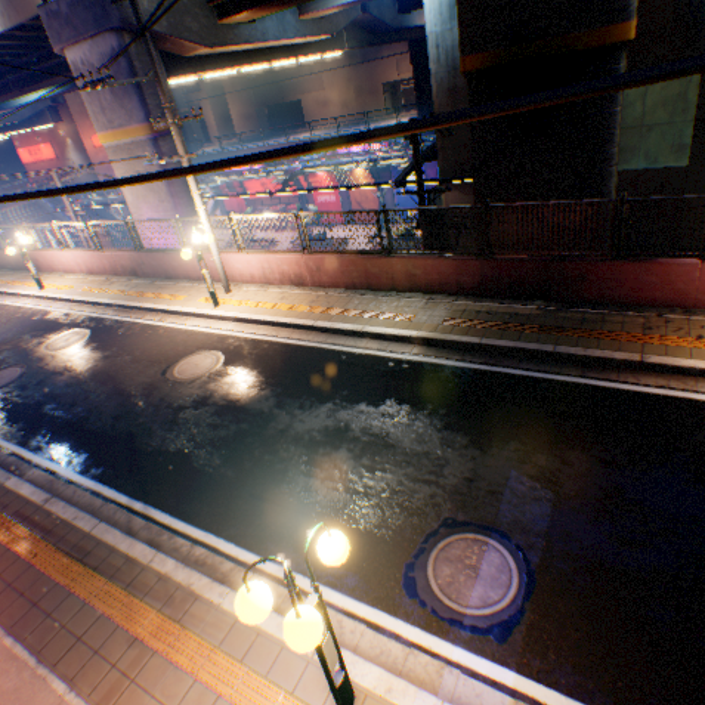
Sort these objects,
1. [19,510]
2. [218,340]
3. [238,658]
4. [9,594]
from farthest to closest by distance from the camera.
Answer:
[218,340] → [19,510] → [9,594] → [238,658]

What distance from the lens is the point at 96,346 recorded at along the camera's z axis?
1349 centimetres

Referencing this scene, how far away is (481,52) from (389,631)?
10.8 metres

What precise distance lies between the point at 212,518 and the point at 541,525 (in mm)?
4703

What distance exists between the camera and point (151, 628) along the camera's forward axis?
5.77m

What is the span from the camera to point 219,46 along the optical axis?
16.8m

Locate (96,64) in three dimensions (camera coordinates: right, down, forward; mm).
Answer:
(-8655, -9766, 15018)

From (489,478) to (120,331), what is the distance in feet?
38.5

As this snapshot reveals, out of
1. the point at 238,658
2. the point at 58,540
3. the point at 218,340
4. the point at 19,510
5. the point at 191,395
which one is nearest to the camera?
the point at 238,658

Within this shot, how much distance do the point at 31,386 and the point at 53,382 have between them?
606 mm

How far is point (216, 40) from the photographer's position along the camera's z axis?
16622mm

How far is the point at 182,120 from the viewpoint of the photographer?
12023mm

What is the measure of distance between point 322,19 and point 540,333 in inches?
812

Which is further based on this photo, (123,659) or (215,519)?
(215,519)

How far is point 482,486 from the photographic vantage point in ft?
23.0

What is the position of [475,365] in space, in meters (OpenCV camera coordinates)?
(2.41, 0.23, 9.51)

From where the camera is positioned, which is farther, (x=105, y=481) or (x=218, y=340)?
(x=218, y=340)

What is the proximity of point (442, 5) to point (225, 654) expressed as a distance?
21446 mm

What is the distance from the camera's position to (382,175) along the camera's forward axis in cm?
3544

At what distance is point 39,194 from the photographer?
2317 mm

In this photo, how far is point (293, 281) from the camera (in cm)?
1397

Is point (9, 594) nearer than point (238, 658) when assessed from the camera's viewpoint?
No

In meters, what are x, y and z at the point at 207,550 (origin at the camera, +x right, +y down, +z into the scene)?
(-2.08, 2.80, 6.84)
